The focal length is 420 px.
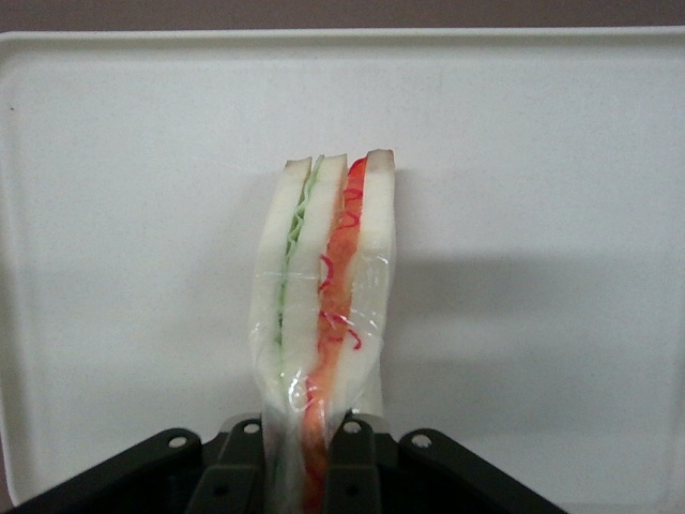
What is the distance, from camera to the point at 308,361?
12.6cm

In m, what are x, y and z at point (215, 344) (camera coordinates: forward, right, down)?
(0.222, -0.070, 0.044)

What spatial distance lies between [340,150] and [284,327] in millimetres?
107

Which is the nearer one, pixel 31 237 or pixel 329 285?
pixel 329 285

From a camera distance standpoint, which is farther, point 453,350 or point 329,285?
point 453,350

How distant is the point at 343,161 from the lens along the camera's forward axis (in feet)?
0.56

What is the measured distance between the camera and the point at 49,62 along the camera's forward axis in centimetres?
20.3

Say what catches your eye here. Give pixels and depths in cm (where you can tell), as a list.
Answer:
- sandwich [323,310]: 13.4 cm
- cream tray [558,161]

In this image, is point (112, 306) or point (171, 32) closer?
point (171, 32)

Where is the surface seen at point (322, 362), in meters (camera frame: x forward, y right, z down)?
(0.126, -0.007, 0.030)

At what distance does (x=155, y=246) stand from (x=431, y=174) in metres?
0.15

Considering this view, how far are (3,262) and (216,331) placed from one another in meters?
0.12

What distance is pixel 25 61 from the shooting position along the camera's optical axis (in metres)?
0.20

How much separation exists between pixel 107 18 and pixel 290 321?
182 mm

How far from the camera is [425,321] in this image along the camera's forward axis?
0.22m

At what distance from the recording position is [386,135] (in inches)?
8.03

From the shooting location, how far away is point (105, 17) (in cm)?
20.0

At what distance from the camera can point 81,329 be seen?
223 millimetres
